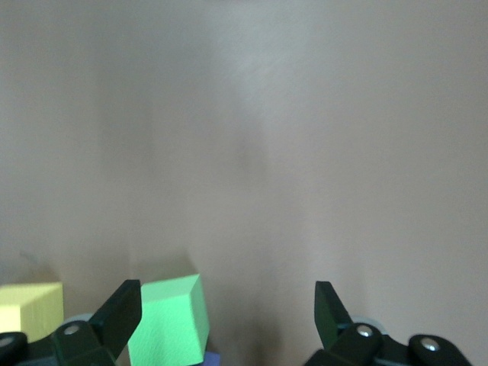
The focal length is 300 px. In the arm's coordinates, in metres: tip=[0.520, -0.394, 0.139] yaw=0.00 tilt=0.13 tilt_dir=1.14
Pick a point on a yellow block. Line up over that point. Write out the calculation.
Yellow block: pixel (31, 306)
Where the gripper would land: (229, 249)
Gap right in the picture ≈ -0.177 m
Gap up in the picture ≈ -0.038 m
Picture right, in the arm's axes = (cos(yaw), sin(yaw)) = (cos(0.00), sin(0.00)) = (1.000, 0.000)
Picture up, in the arm's axes = (-sin(yaw), cos(yaw)) = (0.000, 1.000)
Move = gap right × picture right + gap up × picture up = -0.177 × (1.000, 0.000) + (-0.038) × (0.000, 1.000) = (-0.177, -0.038) m
New position = tip + move = (0.520, -0.394) + (-0.177, -0.038) = (0.343, -0.432) m
Distance to move = √((-0.177)² + (-0.038)²) = 0.181 m
Lined up already (within 0.02 m)? 0.181 ≥ 0.02, so no
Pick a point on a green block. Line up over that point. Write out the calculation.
Green block: pixel (170, 335)
Where the gripper would land: (229, 249)
Gap right in the picture ≈ -0.050 m
Gap up in the picture ≈ -0.058 m
Picture right, in the arm's axes = (cos(yaw), sin(yaw)) = (cos(0.00), sin(0.00)) = (1.000, 0.000)
Picture up, in the arm's axes = (-sin(yaw), cos(yaw)) = (0.000, 1.000)
Move = gap right × picture right + gap up × picture up = -0.050 × (1.000, 0.000) + (-0.058) × (0.000, 1.000) = (-0.050, -0.058) m
New position = tip + move = (0.520, -0.394) + (-0.050, -0.058) = (0.470, -0.452) m
Distance to move = √((-0.050)² + (-0.058)²) = 0.077 m
Lined up already (within 0.02 m)? 0.077 ≥ 0.02, so no
